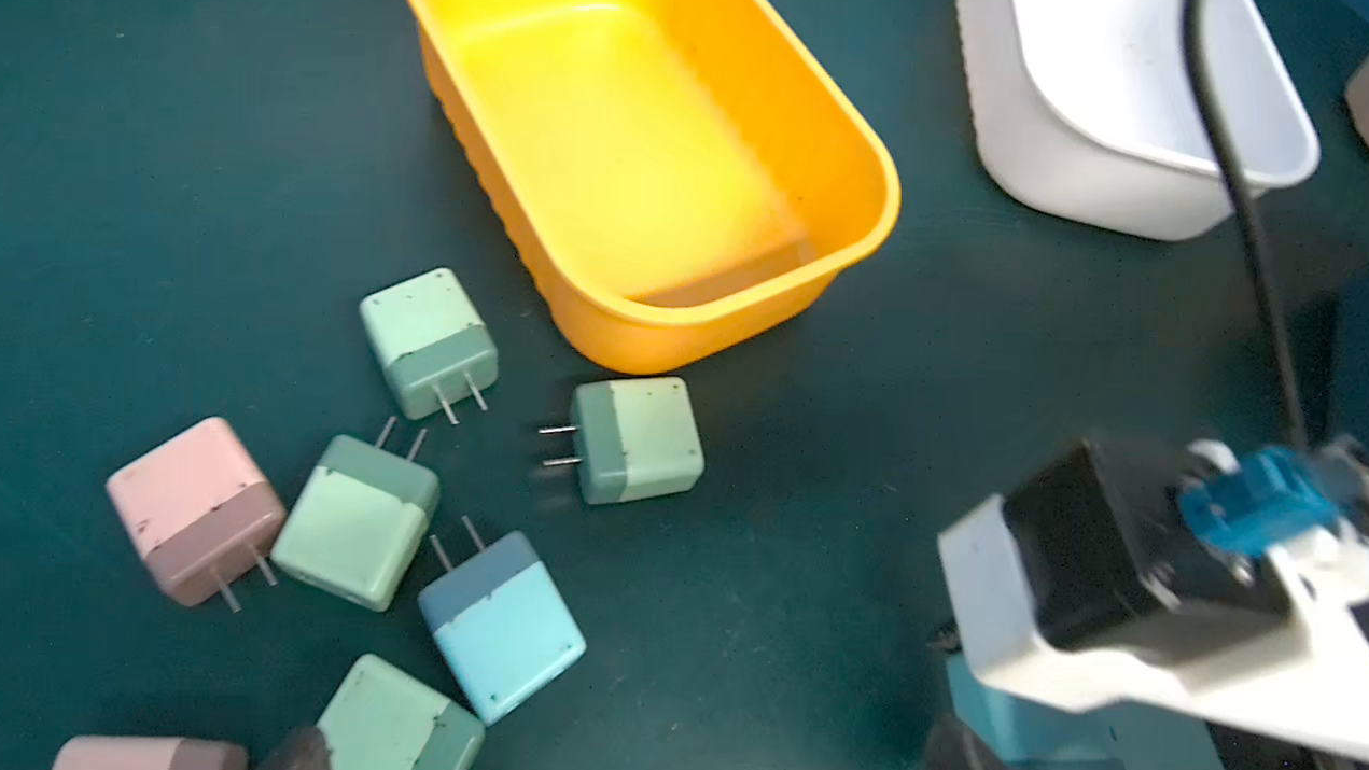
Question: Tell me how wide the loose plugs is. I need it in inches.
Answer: 1.7 inches.

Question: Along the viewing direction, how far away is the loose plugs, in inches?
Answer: 9.5 inches.

